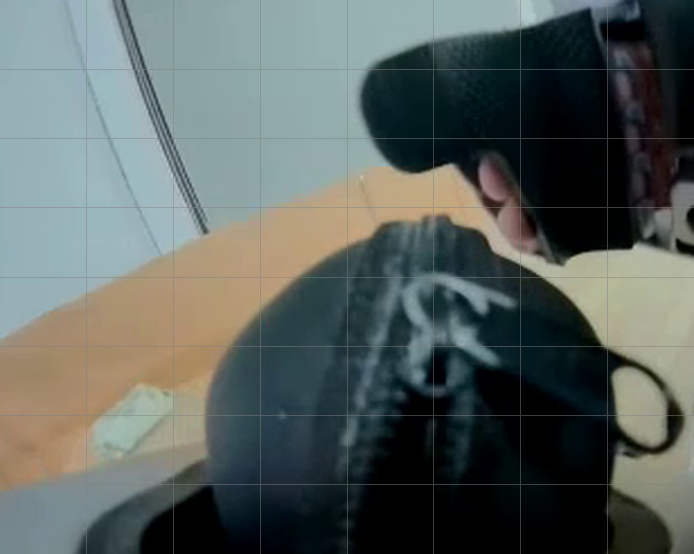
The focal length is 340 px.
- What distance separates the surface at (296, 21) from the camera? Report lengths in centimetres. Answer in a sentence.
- It's roughly 86.4 cm from the lens.
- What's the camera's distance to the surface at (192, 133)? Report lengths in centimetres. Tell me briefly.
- Estimated at 82.5 cm.
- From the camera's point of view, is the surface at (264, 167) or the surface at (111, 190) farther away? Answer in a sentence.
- The farther one is the surface at (264, 167).
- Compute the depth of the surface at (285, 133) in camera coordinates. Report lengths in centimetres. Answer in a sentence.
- I'd say 92.8 cm.
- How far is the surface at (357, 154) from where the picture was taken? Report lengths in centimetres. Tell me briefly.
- About 103.6 cm.
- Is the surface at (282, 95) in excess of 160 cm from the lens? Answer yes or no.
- No.
